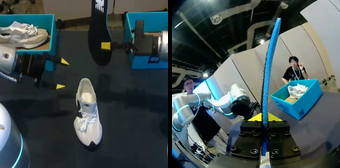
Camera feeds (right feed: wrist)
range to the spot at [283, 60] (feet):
6
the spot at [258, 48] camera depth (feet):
6
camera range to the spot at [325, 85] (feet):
5
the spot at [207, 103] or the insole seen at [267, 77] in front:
insole seen at [267, 77]
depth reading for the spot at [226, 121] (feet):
6
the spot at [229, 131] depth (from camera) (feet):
6
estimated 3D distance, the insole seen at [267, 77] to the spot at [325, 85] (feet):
8
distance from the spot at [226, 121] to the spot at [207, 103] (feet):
6
